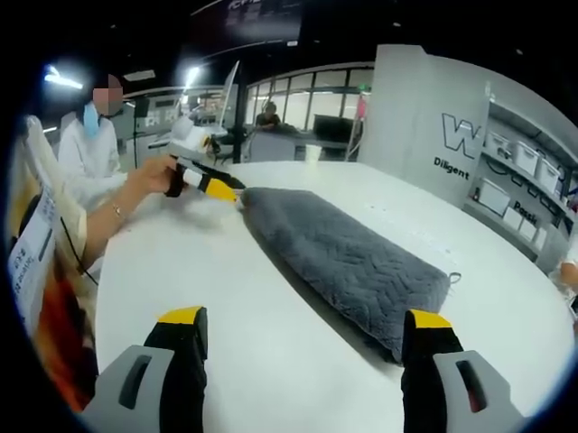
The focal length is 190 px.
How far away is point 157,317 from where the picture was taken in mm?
143

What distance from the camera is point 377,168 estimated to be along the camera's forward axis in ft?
8.404

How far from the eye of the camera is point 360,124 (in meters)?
2.370

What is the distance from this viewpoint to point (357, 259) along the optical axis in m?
0.223

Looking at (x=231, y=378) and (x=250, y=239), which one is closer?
(x=231, y=378)

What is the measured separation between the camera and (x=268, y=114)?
2.928 meters

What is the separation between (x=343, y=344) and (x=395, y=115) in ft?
9.392

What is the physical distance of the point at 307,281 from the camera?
8.68 inches

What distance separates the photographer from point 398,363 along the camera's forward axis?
137 mm

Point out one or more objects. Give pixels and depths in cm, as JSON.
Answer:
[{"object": "towel", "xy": [348, 248], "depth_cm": 23.7}]

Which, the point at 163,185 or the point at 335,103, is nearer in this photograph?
the point at 163,185

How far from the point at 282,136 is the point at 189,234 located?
2.253 metres

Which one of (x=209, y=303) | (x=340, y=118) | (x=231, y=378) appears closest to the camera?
(x=231, y=378)

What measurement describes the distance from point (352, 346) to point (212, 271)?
185 mm

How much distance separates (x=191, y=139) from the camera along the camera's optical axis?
0.920ft

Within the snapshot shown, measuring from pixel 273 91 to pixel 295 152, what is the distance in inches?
164.89

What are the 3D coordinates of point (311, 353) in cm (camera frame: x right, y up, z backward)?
(1.1, -12.0, -15.1)

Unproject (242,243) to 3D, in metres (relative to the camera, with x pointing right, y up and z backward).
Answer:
(-0.086, -0.028, -0.284)
